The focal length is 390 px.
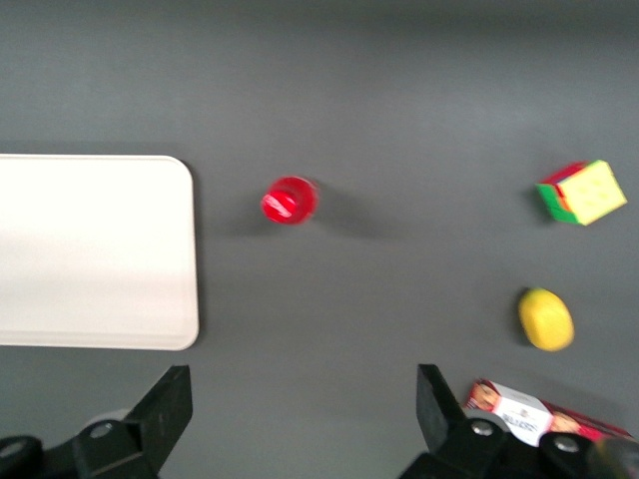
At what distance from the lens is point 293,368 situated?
0.547m

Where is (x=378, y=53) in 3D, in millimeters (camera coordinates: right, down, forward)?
(69, -234, 479)

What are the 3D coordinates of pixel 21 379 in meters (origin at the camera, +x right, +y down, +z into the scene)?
(-0.444, 0.205, 0.559)

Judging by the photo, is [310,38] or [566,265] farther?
[566,265]

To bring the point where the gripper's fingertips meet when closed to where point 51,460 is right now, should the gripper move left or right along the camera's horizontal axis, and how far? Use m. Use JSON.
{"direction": "left", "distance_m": 0.059}

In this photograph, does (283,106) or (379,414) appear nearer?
(283,106)

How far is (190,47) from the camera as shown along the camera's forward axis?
1.584ft

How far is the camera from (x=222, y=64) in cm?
48.5

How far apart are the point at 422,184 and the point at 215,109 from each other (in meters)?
0.286

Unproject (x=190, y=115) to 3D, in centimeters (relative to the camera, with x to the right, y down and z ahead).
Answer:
(-17.3, -16.2, 49.6)

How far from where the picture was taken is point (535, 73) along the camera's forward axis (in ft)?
1.570

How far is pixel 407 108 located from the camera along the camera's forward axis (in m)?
0.489

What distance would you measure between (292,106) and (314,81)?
42 mm

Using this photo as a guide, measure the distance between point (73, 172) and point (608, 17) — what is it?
0.707 meters

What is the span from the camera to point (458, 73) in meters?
0.481

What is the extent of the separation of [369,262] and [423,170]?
0.141 meters

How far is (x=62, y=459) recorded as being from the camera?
0.093 meters

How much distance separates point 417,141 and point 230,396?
443mm

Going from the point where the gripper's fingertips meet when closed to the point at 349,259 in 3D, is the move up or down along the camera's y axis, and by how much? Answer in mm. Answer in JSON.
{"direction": "up", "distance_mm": 26}

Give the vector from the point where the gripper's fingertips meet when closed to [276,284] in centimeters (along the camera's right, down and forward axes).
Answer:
(-5.6, 0.8, 37.4)

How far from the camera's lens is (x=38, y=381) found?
22.00 inches

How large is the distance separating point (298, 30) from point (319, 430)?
0.549 metres

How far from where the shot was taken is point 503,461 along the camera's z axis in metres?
0.087

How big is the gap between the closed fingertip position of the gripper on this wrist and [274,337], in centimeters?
39.9
